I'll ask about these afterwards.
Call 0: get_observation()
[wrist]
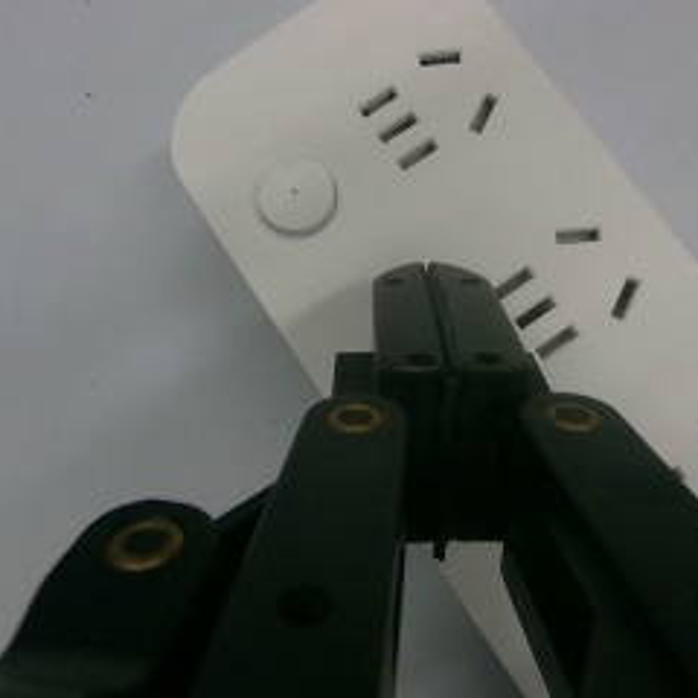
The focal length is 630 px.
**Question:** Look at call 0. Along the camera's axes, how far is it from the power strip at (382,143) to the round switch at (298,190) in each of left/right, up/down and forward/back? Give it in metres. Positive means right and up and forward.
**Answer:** -0.015, -0.009, -0.003

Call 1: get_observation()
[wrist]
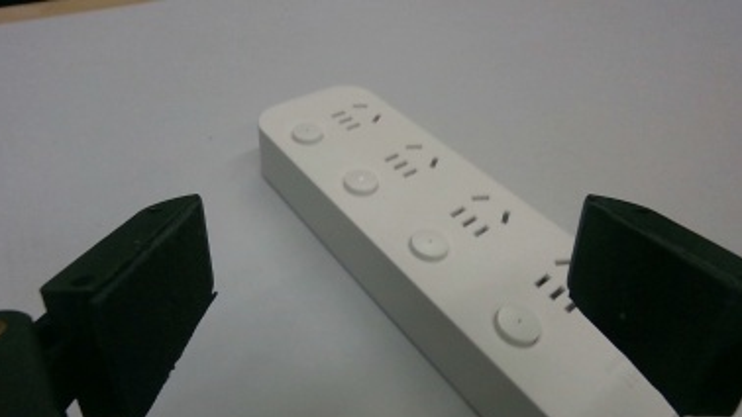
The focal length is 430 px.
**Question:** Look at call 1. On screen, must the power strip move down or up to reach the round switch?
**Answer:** down

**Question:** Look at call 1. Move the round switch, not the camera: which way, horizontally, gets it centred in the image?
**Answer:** left

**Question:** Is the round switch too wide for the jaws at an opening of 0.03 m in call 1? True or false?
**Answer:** False

